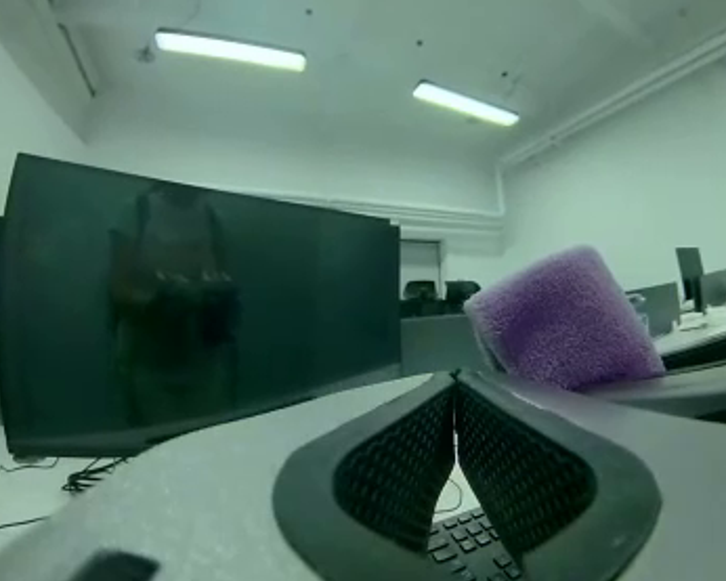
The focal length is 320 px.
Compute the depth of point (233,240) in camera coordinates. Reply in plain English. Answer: The camera is separated from point (233,240) by 1.5 feet.
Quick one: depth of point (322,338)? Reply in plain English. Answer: Measured from the camera, point (322,338) is 1.8 feet away.
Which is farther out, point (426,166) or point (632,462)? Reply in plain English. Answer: Between point (632,462) and point (426,166), the one that lies farther from the camera is point (426,166).
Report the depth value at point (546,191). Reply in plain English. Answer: Point (546,191) sits 10.6 feet from the camera.
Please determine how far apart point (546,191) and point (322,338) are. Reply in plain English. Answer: Point (546,191) and point (322,338) sit about 12.2 feet from each other.
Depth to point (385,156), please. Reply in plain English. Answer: Looking through the camera, point (385,156) is about 11.9 feet away.
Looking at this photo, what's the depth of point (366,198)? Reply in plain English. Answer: The distance between the lens and point (366,198) is 11.6 feet.
